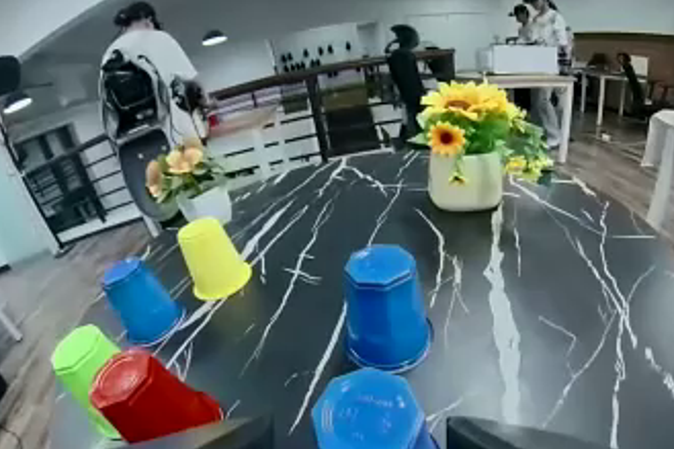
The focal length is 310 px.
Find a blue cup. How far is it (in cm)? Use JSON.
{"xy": [388, 335], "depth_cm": 22.0}
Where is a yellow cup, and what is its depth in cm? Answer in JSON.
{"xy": [216, 265], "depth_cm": 33.5}
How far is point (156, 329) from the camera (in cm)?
29.8
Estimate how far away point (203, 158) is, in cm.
44.4
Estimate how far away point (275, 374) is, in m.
0.247
